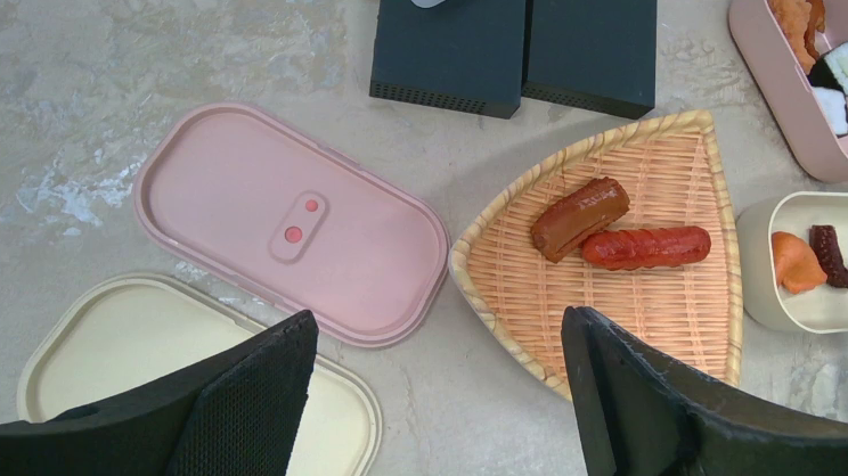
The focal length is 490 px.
Question: If the camera swivels sideways, in which direction, right or left, is the wicker tray at pixel (x=676, y=304) lost before it is ever centred?
Answer: Left.

Question: Which side of the gripper, left or right, faces toward the red sausage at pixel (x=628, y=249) in the camera image?
Answer: Right.

